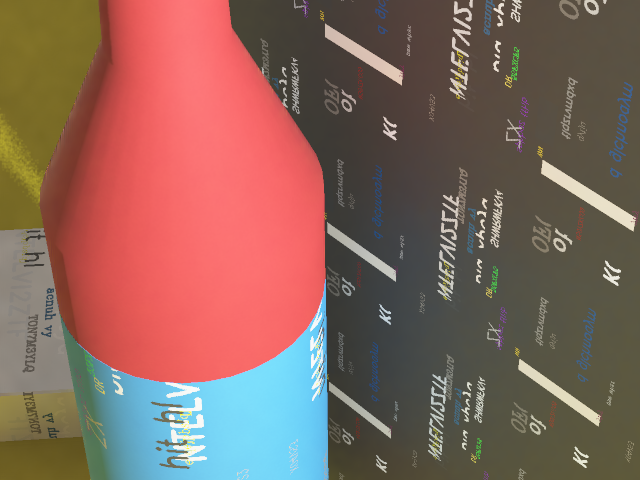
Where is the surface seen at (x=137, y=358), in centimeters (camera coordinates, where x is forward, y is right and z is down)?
(43.8, -4.8, 3.1)

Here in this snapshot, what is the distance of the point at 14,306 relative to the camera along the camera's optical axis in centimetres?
62.6

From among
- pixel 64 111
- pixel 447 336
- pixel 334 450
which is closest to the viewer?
pixel 447 336

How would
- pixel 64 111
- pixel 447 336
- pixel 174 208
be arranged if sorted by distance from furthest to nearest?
pixel 64 111 > pixel 447 336 > pixel 174 208

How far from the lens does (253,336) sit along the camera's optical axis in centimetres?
43.7

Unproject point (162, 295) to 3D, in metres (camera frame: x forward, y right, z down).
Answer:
(0.418, -0.040, 0.014)

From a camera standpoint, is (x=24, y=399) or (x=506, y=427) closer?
(x=506, y=427)

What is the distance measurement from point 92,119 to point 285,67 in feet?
0.264

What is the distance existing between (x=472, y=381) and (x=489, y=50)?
12.3cm

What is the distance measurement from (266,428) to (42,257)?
0.205 metres

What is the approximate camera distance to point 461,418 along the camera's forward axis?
504mm

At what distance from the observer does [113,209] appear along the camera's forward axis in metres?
0.412

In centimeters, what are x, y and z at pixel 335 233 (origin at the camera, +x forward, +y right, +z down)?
(50.0, 0.5, -0.2)

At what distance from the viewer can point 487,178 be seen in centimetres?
42.9

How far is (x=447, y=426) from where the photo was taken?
512 millimetres

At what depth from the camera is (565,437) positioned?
467 mm

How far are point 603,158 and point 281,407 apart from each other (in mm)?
127

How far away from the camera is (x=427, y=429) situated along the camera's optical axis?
1.715ft

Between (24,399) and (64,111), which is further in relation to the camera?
(64,111)

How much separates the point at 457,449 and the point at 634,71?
0.182 metres

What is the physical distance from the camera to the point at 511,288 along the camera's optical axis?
447 mm

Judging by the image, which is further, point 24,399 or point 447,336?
point 24,399

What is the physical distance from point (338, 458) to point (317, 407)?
97 millimetres
